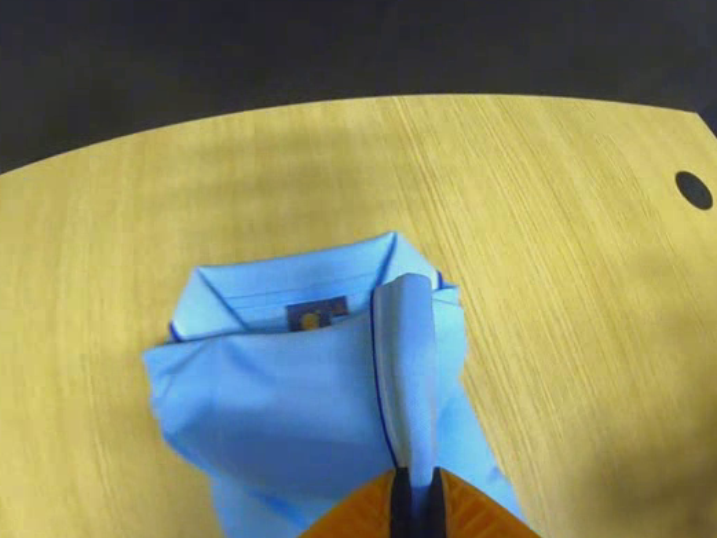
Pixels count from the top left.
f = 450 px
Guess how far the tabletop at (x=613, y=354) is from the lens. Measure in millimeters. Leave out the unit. 276
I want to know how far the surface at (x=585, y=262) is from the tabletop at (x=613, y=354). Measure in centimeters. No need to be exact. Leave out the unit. 9
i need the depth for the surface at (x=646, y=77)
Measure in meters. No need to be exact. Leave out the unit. 0.36
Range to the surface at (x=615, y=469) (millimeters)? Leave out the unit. 236
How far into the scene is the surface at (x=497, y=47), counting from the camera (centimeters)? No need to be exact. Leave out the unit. 32
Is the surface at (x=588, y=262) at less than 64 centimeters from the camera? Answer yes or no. yes
